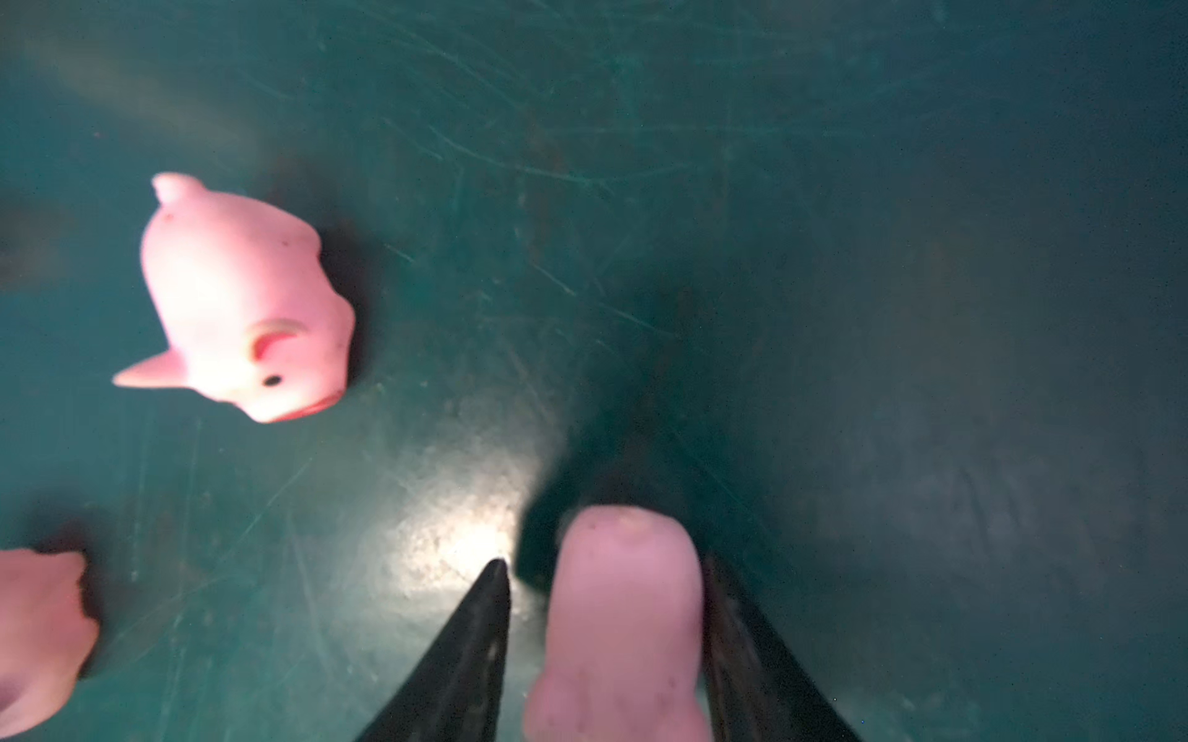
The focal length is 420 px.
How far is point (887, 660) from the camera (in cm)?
9.2
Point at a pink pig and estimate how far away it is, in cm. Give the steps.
Pixel: (257, 323)
Opposite edges: (225, 401), (264, 203)
Size in the image = sqrt((264 - 225)^2 + (401 - 203)^2) = 202 px
Real size ≈ 3.9 cm
Depth = focal length * real size / size in the image = 420 * 3.9 / 202 = 8.1 cm
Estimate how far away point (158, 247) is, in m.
0.080
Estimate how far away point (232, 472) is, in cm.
11.1
